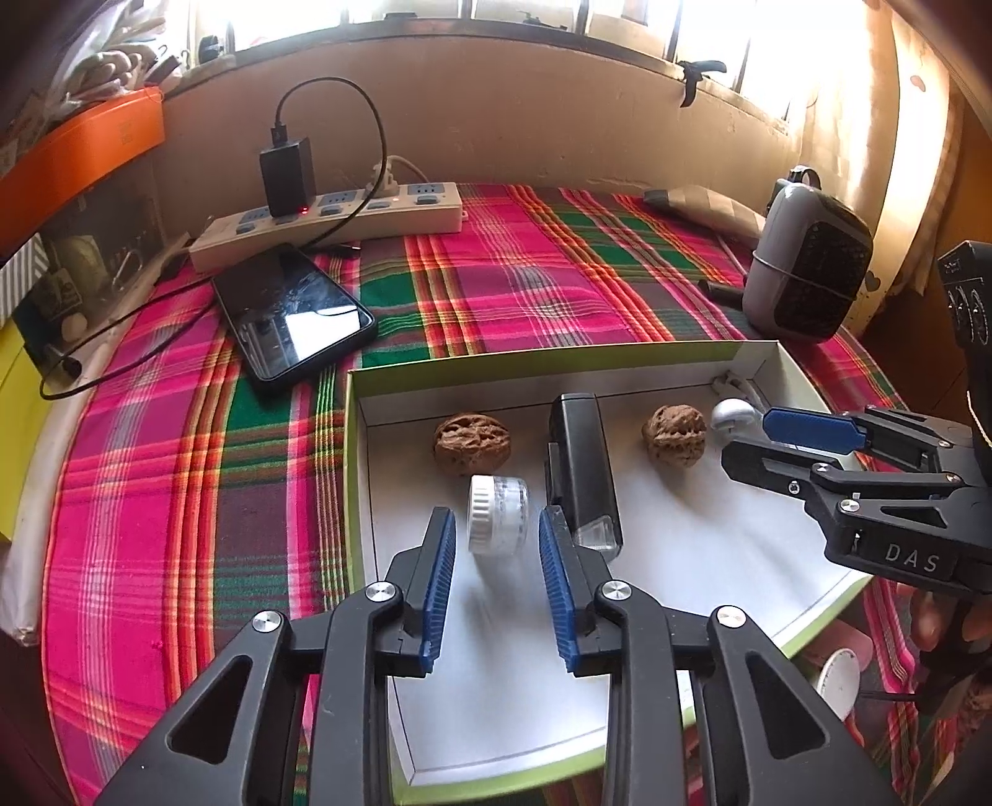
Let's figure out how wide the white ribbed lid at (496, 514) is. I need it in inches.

Roughly 0.8 inches

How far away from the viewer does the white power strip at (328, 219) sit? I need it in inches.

Roughly 10.3 inches

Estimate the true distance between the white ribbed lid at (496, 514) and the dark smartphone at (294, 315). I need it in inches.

Roughly 6.8 inches

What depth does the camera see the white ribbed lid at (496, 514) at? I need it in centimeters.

Roughly 12.0 centimeters

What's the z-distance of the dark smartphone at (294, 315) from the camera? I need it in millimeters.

Roughly 201 millimeters

